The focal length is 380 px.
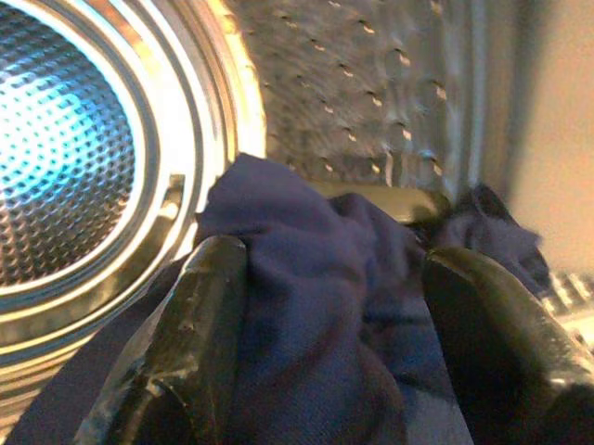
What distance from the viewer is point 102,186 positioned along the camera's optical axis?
1.610 feet

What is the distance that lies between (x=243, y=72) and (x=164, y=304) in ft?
1.574

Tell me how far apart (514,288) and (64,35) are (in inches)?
20.61

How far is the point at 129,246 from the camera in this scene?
0.512 metres

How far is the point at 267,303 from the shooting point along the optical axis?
8.9 cm

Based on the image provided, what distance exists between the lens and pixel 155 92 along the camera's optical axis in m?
0.488

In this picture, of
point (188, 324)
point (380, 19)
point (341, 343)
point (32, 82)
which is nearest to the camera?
point (188, 324)

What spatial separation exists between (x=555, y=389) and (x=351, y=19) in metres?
0.313

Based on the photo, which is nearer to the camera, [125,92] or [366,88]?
[366,88]

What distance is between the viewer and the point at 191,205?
536 mm

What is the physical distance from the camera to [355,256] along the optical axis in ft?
0.370

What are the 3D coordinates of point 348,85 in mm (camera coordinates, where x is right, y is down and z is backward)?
(45, -126, -348)

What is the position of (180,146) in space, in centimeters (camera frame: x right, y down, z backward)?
(-16.2, -10.5, -51.8)

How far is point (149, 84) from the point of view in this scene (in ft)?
1.582

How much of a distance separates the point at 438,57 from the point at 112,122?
0.405 metres

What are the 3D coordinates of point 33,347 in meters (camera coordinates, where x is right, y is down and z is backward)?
(-0.303, 0.143, -0.432)

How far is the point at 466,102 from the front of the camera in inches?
9.74

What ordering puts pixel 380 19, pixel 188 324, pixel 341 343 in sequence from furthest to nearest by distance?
pixel 380 19, pixel 341 343, pixel 188 324

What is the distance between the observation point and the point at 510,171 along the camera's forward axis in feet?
0.744

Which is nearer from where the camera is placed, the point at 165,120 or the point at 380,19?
the point at 380,19

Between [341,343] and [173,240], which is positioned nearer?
[341,343]

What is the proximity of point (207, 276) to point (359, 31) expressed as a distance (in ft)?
0.954

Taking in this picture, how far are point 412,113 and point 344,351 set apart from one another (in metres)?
0.252
